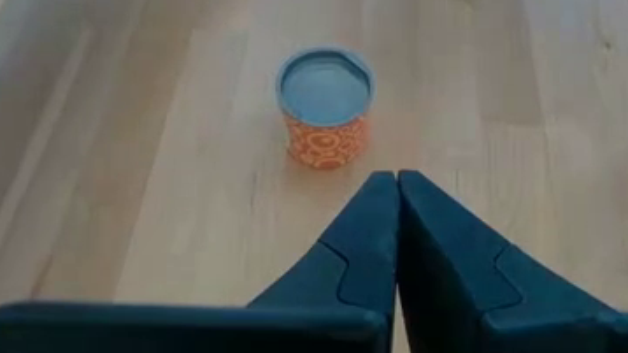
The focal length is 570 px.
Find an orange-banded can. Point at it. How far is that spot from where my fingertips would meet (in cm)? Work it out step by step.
Where the fingertips would meet: pixel (392, 195), depth ≈ 11.0 cm
Orange-banded can: pixel (325, 79), depth ≈ 38.8 cm
Forward = object depth - fingertip depth = 38.8 - 11.0 = 27.8 cm
Right of the fingertips ≈ -2.0 cm
Down from the fingertips ≈ -3.0 cm
Total distance = sqrt(forward^2 + right^2 + down^2) = sqrt(27.8^2 + (-2.0)^2 + (-3.0)^2) = 28.0 cm
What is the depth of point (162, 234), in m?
0.38
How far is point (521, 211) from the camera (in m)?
0.39
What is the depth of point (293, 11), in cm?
49.2
